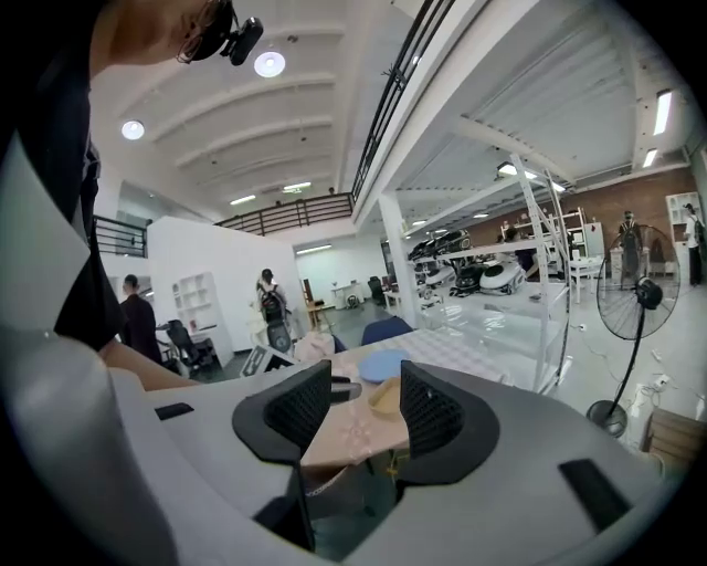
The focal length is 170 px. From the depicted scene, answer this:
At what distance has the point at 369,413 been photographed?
47.5 centimetres

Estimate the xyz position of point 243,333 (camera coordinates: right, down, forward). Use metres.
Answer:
(-2.446, 1.119, 3.117)

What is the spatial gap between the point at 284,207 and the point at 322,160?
320.6cm

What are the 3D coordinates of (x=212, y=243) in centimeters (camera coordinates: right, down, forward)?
(-306.3, -80.3, 285.3)

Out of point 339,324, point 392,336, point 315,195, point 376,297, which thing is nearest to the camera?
point 392,336

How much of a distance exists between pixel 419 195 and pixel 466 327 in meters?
2.847

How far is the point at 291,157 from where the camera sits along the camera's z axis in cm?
538.8

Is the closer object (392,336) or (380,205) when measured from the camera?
(392,336)

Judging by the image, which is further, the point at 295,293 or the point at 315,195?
the point at 315,195

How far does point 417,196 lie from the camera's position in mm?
3227

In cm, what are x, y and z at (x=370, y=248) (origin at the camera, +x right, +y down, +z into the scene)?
(52.4, -126.8, 623.9)

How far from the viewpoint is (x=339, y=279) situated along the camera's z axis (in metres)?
6.027

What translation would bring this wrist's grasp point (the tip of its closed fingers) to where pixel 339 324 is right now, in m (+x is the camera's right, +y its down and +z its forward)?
(-0.444, 1.079, 4.194)

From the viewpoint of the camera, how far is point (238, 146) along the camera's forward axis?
12.982 feet

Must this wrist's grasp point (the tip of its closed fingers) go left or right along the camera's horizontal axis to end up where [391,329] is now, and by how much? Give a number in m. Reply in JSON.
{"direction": "right", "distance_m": 0.251}

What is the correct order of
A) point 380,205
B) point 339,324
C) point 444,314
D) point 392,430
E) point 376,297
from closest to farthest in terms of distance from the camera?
point 392,430 < point 444,314 < point 380,205 < point 339,324 < point 376,297

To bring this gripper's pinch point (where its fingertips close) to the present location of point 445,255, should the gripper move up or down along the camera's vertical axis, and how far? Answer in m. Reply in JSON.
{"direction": "up", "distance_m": 0.324}

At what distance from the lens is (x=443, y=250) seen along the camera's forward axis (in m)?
1.755

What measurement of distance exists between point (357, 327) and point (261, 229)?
408.5cm

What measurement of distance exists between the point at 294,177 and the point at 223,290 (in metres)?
6.183

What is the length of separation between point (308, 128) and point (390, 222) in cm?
492.2

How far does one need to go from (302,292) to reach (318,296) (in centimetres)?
255.1

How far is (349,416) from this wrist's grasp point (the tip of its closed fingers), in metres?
0.552

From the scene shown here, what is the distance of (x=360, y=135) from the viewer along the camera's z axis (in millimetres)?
4648

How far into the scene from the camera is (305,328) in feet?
11.111

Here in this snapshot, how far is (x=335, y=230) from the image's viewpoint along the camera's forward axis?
492.4 centimetres
